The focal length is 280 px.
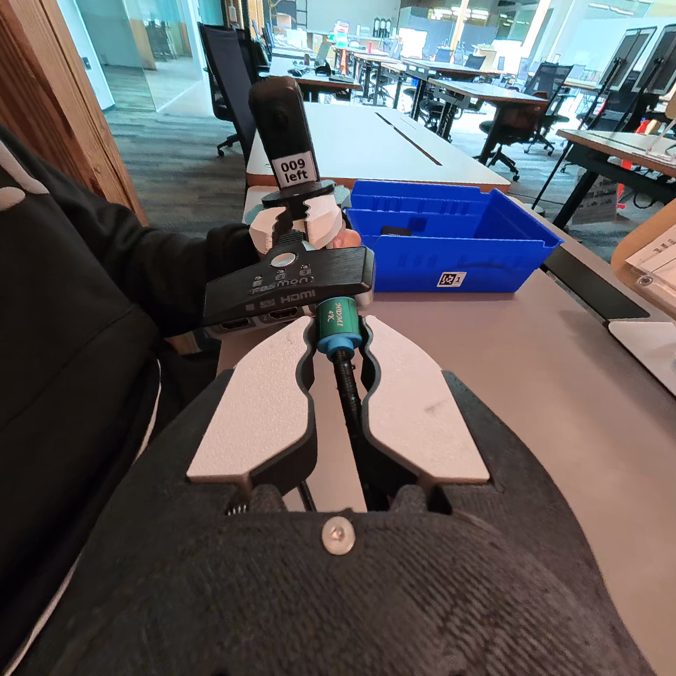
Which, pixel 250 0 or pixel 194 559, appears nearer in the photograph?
pixel 194 559

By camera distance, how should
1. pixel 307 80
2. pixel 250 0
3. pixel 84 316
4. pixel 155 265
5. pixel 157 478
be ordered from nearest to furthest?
1. pixel 157 478
2. pixel 84 316
3. pixel 155 265
4. pixel 307 80
5. pixel 250 0

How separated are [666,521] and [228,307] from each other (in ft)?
1.373

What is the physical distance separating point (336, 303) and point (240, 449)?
80 mm

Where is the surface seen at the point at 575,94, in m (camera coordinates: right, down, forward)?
(3.556, -3.646, 4.241)

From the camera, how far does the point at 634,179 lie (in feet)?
4.890

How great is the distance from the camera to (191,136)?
11.240ft

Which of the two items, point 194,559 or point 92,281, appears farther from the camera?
point 92,281

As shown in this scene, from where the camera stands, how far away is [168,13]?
13.400 ft

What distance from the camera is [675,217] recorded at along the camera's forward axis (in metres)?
0.353

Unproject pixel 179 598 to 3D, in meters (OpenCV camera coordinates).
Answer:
(-0.024, 0.039, 0.043)

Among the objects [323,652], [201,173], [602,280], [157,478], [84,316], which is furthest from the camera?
[201,173]

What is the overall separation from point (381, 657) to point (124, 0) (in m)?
6.039

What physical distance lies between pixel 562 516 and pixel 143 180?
3.258 meters

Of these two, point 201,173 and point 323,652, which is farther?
point 201,173

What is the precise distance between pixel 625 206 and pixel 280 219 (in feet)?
14.248

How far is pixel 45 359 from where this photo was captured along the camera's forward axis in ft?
0.762

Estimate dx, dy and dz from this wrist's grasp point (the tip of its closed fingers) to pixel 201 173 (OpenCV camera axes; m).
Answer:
(-1.284, -1.548, 2.531)

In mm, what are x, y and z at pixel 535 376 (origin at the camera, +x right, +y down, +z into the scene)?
(256, 50, 368)

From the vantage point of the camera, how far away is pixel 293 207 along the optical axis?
0.262 meters

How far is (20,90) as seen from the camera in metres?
0.515

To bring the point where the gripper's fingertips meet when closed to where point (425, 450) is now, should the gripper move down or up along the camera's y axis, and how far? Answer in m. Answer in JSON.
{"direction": "down", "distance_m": 0.035}

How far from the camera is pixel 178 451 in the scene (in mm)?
68

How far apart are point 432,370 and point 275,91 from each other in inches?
10.36

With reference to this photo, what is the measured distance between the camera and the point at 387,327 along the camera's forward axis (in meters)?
0.117

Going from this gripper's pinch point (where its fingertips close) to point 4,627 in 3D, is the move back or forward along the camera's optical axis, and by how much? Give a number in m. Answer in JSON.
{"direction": "forward", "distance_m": 0.050}

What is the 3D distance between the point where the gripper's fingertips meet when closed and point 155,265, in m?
0.328
